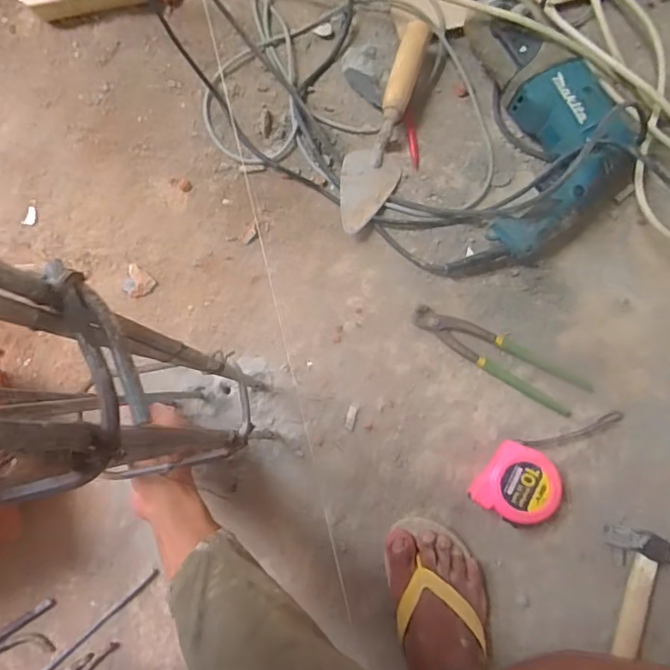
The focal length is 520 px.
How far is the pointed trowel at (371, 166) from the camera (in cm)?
65.9
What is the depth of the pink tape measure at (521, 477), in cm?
60.9
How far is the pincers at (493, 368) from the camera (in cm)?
63.8
